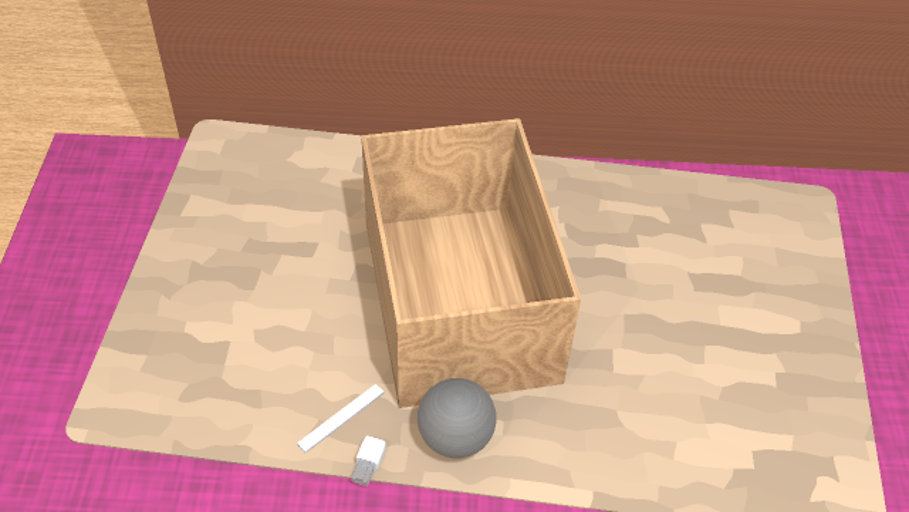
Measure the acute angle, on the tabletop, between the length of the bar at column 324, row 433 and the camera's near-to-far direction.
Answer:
roughly 44°
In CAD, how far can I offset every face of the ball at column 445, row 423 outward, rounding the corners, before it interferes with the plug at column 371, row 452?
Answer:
roughly 0.026 metres
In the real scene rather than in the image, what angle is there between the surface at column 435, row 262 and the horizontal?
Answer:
roughly 0°
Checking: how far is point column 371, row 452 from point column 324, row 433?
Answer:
roughly 0.043 metres
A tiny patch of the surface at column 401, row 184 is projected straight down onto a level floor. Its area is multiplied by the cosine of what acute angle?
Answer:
roughly 90°
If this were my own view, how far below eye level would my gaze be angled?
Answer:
roughly 50°
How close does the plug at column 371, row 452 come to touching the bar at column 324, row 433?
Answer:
roughly 0.024 metres
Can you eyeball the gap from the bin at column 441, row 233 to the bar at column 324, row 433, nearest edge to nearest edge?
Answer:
roughly 0.009 metres
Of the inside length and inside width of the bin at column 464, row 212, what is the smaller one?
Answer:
roughly 0.121 metres
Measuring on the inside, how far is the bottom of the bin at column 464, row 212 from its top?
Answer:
roughly 0.103 metres
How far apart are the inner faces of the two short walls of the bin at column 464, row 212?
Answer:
roughly 0.179 metres
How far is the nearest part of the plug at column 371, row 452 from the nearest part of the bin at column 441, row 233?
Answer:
roughly 0.037 metres
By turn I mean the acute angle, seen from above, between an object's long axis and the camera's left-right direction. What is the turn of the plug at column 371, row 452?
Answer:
roughly 73°
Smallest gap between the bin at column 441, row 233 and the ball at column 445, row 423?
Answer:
roughly 0.004 metres
